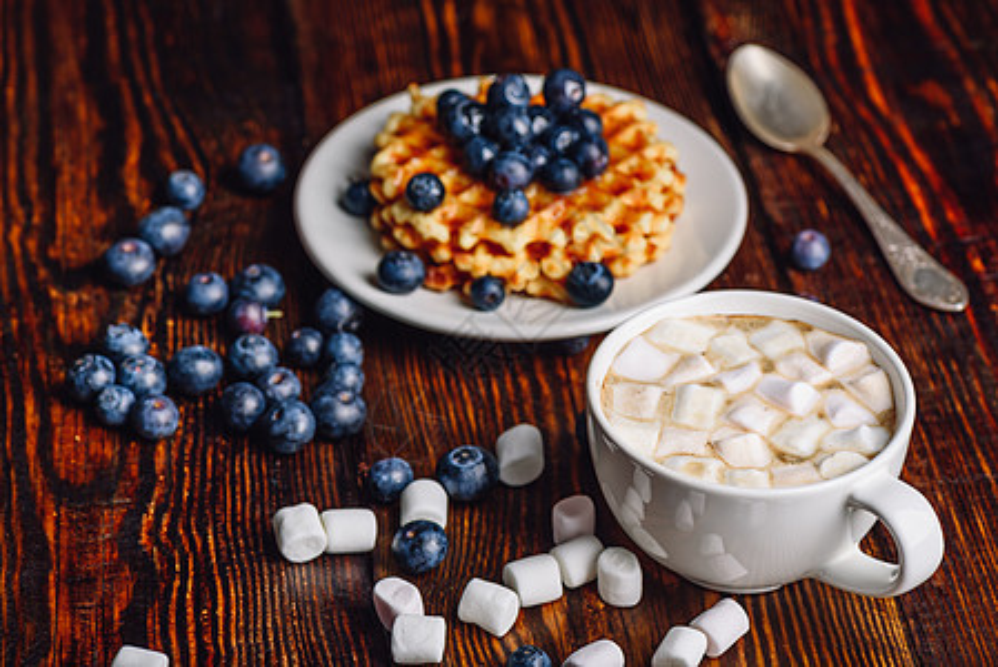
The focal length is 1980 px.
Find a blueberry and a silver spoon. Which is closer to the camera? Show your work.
Blueberry: pixel (467, 472), depth ≈ 63.9 cm
Silver spoon: pixel (805, 134), depth ≈ 78.9 cm
Depths: 63.9 < 78.9
Closer to the camera: blueberry
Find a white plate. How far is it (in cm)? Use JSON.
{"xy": [519, 312], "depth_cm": 69.0}
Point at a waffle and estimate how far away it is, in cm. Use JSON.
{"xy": [554, 218], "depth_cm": 70.1}
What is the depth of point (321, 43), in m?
0.860
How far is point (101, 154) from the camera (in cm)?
79.6
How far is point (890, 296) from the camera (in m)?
0.719
